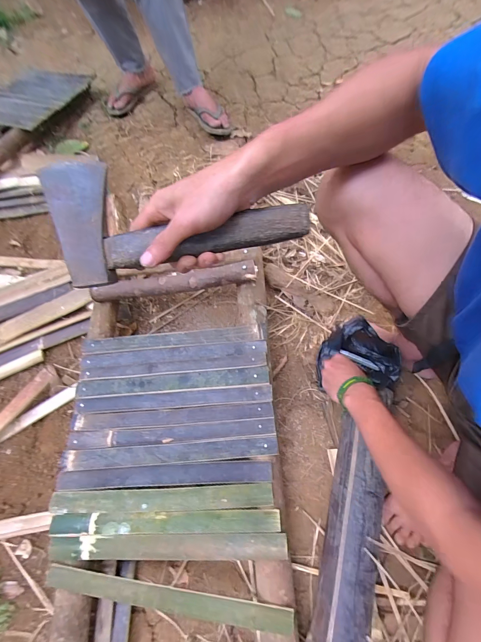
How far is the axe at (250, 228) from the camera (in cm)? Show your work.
Edge pixels: (65, 263), (305, 204)
Actual span ≈ 26.1 cm
Span in pixels = √((305 − 65)² + (263 − 204)²) = 247 px
Focal length ≈ 290 px
Distance = focal length × actual span / span in pixels = 290 × 26.1 / 247 = 30.6 cm
